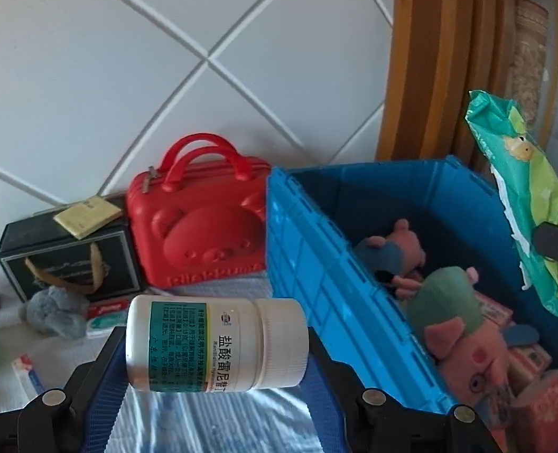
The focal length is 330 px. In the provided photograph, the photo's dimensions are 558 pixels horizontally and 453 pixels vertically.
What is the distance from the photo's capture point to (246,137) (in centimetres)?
71.2

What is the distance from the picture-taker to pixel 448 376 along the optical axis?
0.320m

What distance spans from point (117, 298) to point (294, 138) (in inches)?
21.53

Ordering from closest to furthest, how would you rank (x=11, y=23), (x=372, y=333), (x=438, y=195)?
(x=372, y=333) < (x=11, y=23) < (x=438, y=195)

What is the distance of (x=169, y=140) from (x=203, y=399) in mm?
503

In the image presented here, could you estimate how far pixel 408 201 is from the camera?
2.025 feet

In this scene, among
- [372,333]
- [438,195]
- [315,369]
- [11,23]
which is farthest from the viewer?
[438,195]

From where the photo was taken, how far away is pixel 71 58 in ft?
1.454

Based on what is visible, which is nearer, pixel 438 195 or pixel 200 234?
pixel 200 234

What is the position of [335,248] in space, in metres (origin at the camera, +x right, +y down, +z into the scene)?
(0.060, 0.023, 0.344)

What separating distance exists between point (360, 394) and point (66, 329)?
2.069 feet

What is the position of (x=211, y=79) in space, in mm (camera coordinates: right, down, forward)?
(-124, -299, 601)

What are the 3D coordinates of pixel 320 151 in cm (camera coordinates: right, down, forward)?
(11.1, -19.3, 83.1)

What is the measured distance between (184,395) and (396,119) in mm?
749

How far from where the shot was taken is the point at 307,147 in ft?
2.642

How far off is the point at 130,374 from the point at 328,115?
78.6 centimetres

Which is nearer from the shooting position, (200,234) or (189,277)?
(200,234)

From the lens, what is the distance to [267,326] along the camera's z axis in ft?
0.331

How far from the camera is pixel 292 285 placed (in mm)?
440

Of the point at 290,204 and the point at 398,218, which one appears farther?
the point at 398,218

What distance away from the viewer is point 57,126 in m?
0.497

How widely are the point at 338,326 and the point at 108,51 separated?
577mm

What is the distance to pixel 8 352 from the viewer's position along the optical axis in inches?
17.88
